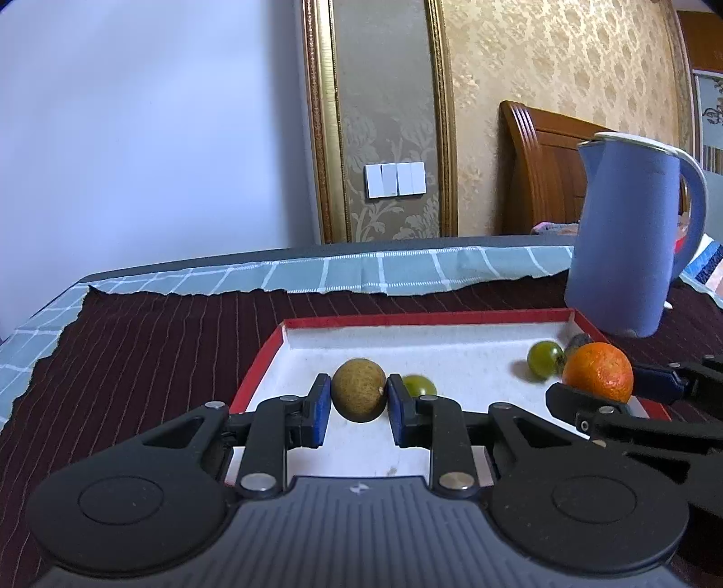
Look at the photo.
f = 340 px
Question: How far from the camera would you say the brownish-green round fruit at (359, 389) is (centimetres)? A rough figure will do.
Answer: 14

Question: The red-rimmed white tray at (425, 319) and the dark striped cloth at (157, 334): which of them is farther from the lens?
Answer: dark striped cloth

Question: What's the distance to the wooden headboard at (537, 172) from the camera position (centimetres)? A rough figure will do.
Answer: 92

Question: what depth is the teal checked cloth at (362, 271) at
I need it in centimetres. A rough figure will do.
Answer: 53

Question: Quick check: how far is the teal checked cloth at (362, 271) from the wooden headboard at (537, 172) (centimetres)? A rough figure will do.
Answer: 78

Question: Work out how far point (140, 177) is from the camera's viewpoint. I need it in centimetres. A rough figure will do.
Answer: 74

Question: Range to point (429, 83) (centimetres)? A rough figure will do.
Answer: 78

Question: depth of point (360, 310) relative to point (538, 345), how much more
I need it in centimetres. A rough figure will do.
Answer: 14

